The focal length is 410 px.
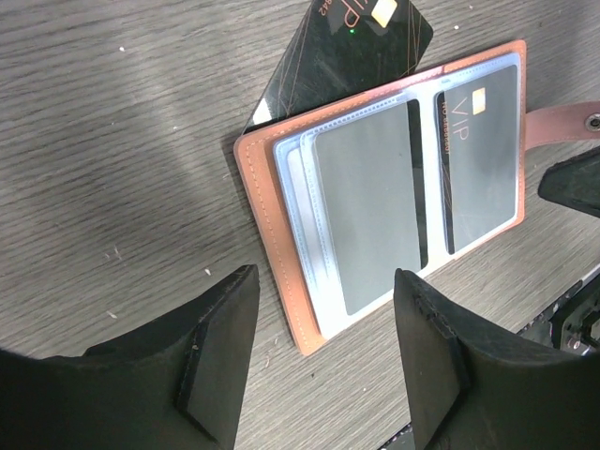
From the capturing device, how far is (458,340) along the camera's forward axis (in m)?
0.077

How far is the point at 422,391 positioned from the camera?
0.101 meters

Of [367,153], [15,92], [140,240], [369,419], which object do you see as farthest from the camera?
[369,419]

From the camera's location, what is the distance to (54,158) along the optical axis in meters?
0.121

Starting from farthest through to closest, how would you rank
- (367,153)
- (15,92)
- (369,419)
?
(369,419), (367,153), (15,92)

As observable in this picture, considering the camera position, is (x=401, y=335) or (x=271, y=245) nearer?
(x=401, y=335)

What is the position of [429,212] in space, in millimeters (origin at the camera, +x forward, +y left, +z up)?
(192, -63, 6)

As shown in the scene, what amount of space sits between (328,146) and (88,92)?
7.9 cm

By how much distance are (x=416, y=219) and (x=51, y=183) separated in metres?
0.144

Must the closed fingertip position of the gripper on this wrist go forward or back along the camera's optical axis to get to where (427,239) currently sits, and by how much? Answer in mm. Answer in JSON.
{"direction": "forward", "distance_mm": 49}

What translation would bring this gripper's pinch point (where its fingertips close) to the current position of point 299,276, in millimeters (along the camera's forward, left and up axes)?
(20, 9, -2)

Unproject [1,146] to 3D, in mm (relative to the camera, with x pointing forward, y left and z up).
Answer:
(115, 80, 21)

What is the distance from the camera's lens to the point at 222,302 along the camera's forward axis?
10.7 centimetres

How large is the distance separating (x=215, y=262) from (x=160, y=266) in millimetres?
19

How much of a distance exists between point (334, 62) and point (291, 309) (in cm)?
10.1

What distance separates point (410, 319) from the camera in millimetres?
115

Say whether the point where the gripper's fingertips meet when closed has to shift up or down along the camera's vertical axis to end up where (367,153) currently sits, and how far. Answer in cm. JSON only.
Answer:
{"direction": "up", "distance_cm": 4.8}

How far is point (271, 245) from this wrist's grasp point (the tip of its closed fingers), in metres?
0.024

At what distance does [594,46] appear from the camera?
0.229 m

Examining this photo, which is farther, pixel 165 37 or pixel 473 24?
pixel 473 24

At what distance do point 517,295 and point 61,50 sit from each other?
11.53 inches

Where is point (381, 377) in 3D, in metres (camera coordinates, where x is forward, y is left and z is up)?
(0.231, -0.047, -0.088)

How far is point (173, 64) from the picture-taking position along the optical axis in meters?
0.128

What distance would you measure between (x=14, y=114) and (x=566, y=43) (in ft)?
0.849

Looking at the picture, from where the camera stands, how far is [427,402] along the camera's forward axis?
9.5 cm

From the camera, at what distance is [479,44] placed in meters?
0.185
